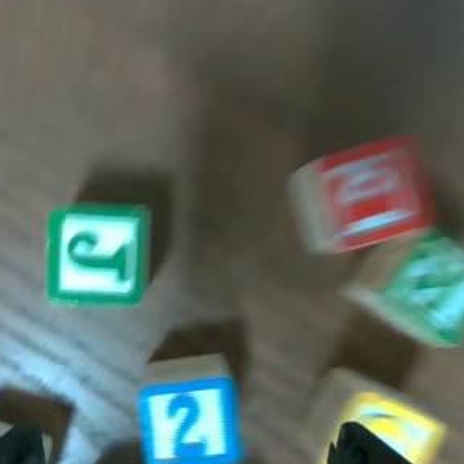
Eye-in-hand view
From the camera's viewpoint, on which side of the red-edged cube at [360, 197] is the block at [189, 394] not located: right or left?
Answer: right
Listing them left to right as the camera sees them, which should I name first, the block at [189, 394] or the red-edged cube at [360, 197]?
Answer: the block
